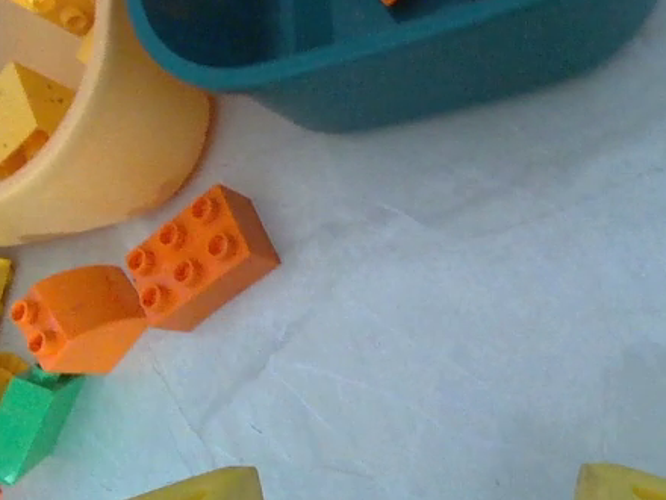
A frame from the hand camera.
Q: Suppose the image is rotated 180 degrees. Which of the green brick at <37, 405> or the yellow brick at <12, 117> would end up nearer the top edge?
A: The green brick
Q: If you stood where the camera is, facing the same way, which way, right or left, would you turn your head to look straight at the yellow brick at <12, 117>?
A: Left
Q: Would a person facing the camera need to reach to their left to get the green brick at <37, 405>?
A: No
